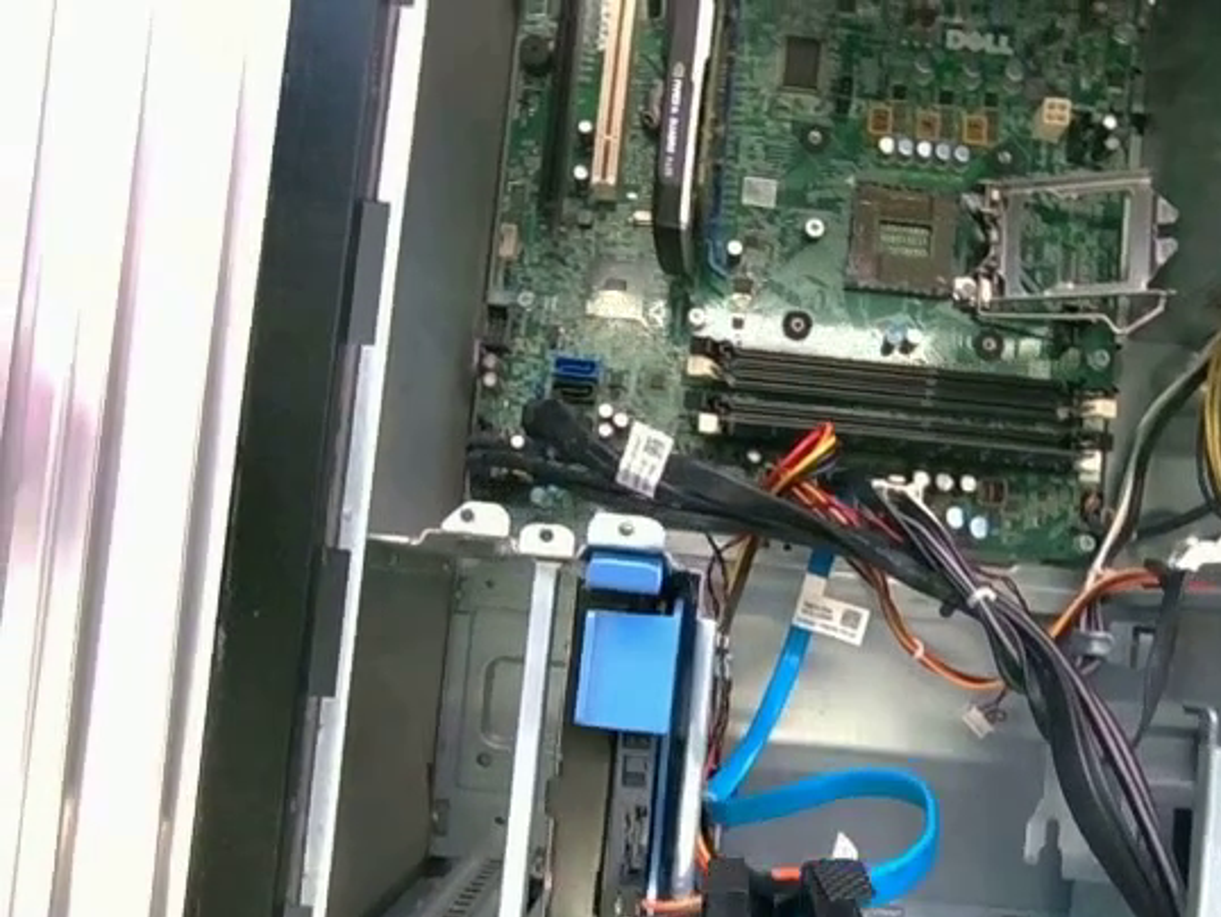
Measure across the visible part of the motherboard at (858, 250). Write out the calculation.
Actual span ≈ 24.9 cm
Opposite edges: (498, 202), (1157, 291)
Apparent span = √((1157 - 498)² + (291 - 202)²) = 665 px
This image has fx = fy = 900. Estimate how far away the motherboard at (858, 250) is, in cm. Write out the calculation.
Distance from the camera = focal length · actual span / apparent span = 900 · 24.9 / 665 = 33.7 cm
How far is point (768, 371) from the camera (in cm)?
34.1
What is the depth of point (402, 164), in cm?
19.7
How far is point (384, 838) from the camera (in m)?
0.285
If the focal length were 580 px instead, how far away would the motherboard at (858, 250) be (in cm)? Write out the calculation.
Distance from the camera = focal length · actual span / apparent span = 580 · 24.9 / 665 = 21.7 cm
